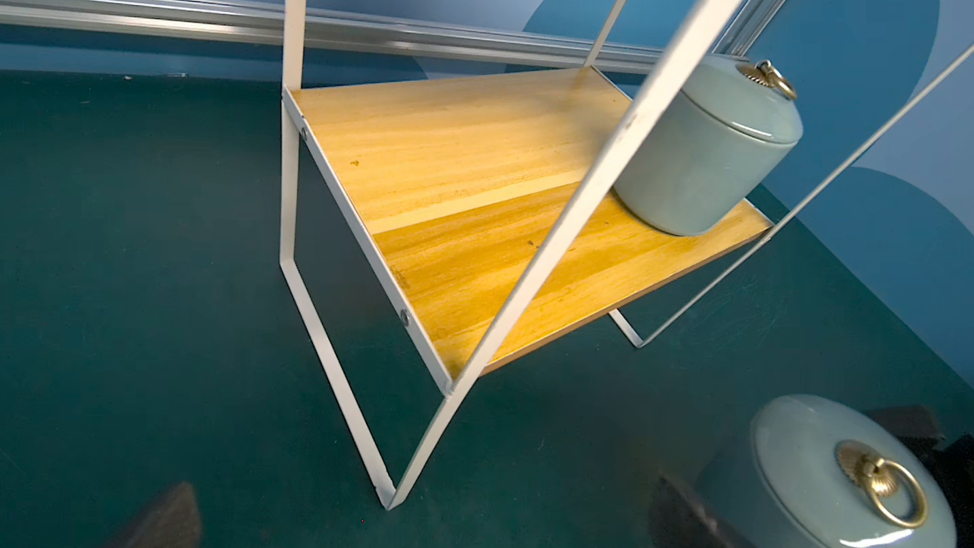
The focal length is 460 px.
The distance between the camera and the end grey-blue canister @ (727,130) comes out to 229 millimetres.
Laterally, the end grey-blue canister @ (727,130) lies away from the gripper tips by 153 millimetres right.
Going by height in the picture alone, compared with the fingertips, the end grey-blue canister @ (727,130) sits higher.
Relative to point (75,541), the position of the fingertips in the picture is higher.
